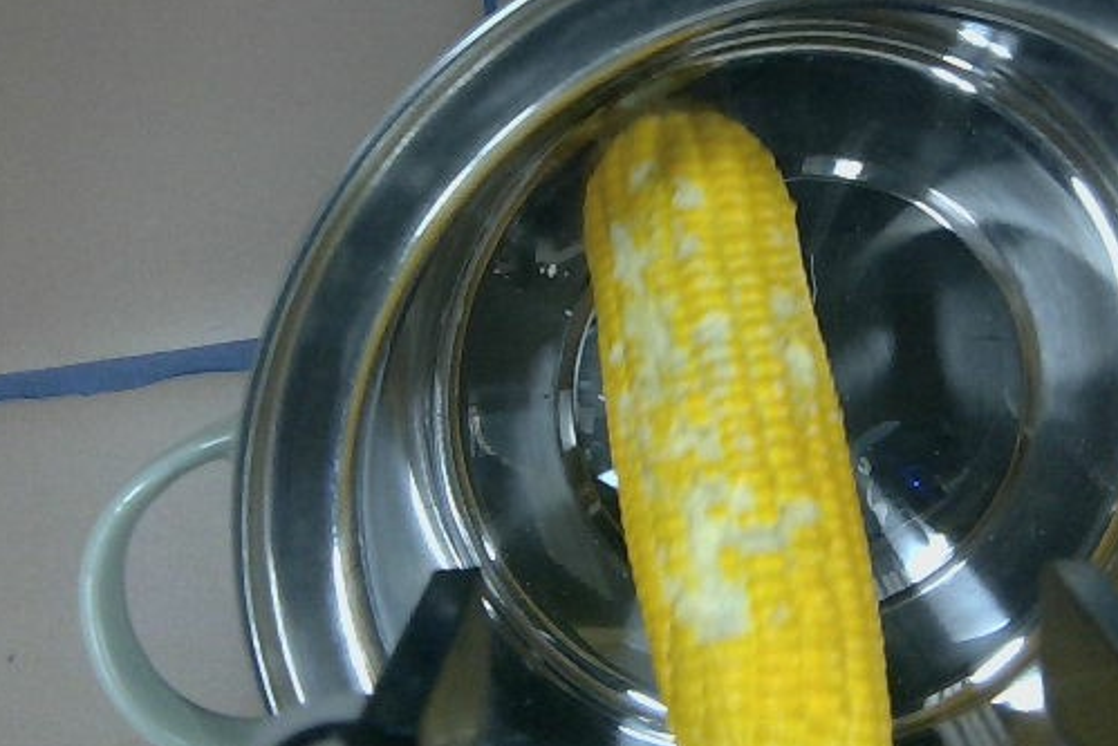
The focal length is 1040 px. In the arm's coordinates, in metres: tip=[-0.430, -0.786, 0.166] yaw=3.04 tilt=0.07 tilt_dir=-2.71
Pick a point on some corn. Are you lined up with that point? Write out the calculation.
Corn: at (742, 520)
Going straight down, the gripper lands at: (724, 493)
Gap right in the picture ≈ 0.004 m
Gap up in the picture ≈ -0.006 m
Picture right, in the arm's axes = (cos(yaw), sin(yaw)) = (cos(3.04), sin(3.04)) = (-0.995, 0.101)
Picture up, in the arm's axes = (-sin(yaw), cos(yaw)) = (-0.101, -0.995)
Move = gap right × picture right + gap up × picture up = 0.004 × (-0.995, 0.101) + (-0.006) × (-0.101, -0.995) = (-0.003, 0.006) m
Target = tip + move = (-0.430, -0.786) + (-0.003, 0.006) = (-0.433, -0.780) m
Length of the move = √((-0.003)² + 0.006²) = 0.007 m
Lined up (within 0.02 m)? 0.007 < 0.02, so yes
